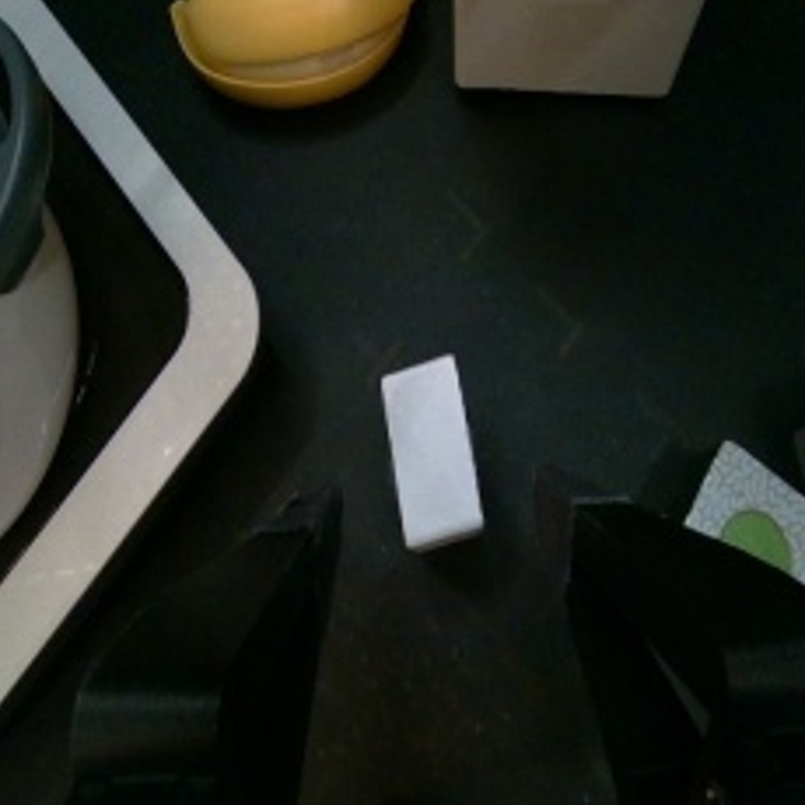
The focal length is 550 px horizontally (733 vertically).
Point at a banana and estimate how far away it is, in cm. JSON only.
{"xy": [295, 29], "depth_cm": 18.8}
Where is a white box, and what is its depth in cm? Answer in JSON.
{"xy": [575, 22], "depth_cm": 17.7}
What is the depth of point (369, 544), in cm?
18.6
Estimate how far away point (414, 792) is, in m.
0.170
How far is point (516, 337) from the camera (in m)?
0.192
